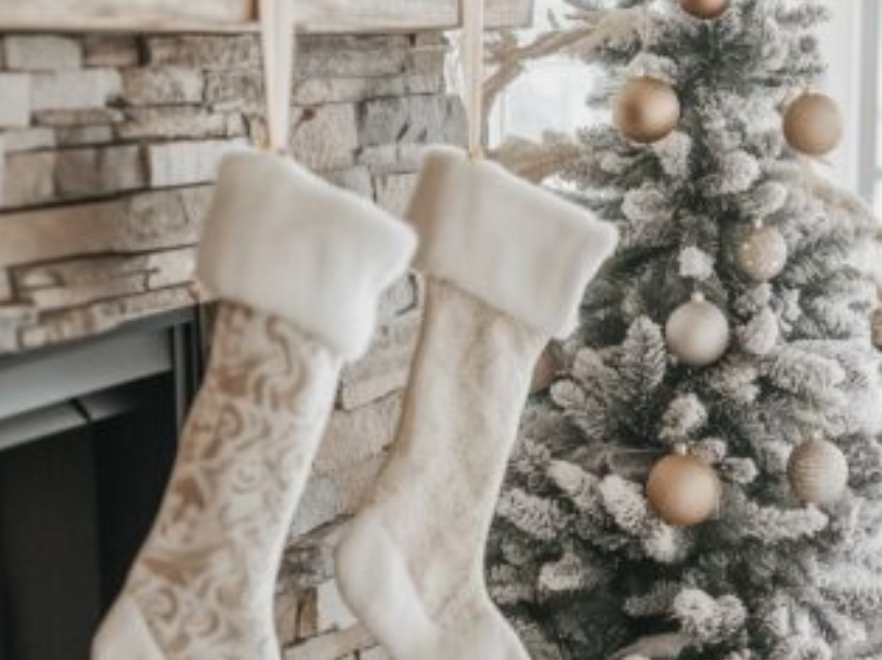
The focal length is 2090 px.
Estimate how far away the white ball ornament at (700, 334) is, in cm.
249.6
